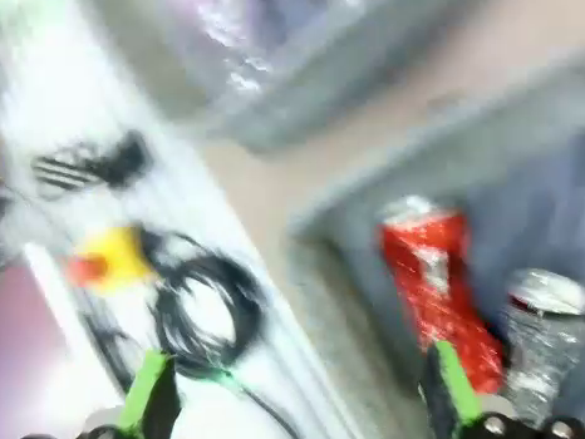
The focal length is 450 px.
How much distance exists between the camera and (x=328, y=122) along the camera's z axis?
30.6 centimetres

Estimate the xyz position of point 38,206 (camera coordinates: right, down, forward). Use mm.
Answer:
(-411, -24, 660)

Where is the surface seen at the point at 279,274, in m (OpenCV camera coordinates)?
(-0.010, 0.041, 0.342)

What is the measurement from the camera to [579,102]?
227 millimetres

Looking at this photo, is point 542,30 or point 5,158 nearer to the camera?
point 542,30

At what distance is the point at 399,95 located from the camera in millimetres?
287

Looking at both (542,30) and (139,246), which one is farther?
(139,246)

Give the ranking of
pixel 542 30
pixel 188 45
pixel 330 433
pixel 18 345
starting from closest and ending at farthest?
1. pixel 542 30
2. pixel 188 45
3. pixel 330 433
4. pixel 18 345

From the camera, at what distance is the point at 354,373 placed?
0.787 ft

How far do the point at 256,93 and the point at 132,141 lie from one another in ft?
1.311

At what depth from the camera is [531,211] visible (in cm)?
25.6

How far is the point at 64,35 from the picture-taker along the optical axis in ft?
1.878

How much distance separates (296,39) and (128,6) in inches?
4.69

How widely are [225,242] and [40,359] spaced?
34.4 cm

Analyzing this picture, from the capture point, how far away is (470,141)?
10.13 inches

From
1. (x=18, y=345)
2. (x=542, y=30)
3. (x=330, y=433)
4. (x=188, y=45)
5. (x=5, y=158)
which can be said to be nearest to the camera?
(x=542, y=30)

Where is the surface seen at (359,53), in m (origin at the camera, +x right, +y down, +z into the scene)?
(0.033, -0.081, 0.211)

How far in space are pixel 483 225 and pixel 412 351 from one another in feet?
0.323

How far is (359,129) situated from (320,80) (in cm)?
8.9

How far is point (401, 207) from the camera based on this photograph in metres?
0.285

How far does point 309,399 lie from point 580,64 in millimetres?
450

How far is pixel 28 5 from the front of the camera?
0.590 metres

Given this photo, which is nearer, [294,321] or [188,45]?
[188,45]
